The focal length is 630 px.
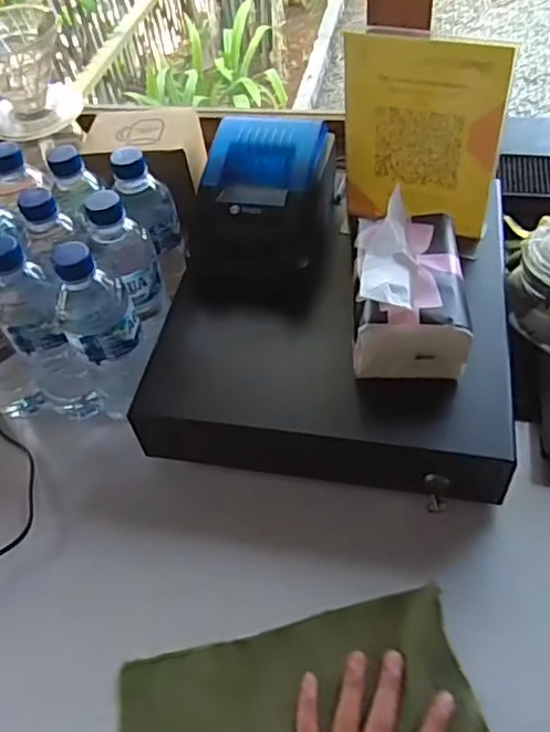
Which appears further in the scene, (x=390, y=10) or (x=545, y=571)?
(x=390, y=10)

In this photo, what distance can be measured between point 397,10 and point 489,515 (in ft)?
1.761

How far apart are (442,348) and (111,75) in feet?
8.149

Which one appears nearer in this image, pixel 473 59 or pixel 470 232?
pixel 473 59

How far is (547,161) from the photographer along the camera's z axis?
0.788 meters

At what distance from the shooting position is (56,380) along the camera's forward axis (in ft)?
2.041

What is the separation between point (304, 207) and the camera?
602mm

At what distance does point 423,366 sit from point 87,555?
0.341 meters

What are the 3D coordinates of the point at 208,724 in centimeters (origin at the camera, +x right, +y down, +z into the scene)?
(-4.9, 26.4, 49.6)

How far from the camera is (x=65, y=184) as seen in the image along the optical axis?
60.5 cm

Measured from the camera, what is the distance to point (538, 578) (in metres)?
0.583

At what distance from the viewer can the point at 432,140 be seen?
0.588 meters

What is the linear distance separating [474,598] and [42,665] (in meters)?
0.371

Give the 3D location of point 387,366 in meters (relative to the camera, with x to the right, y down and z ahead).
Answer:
(0.097, 0.000, 0.547)

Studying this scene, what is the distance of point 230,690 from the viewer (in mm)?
509

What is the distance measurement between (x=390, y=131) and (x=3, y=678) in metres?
0.583

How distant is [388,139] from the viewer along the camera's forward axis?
23.72 inches

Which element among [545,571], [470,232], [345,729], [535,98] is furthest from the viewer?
[535,98]

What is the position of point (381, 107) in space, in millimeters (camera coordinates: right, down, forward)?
(100, -242, 576)

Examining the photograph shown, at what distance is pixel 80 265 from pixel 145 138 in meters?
0.213

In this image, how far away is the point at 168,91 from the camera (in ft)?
7.885

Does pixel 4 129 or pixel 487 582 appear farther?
pixel 4 129

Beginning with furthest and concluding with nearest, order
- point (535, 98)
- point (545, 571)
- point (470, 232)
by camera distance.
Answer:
point (535, 98) → point (470, 232) → point (545, 571)
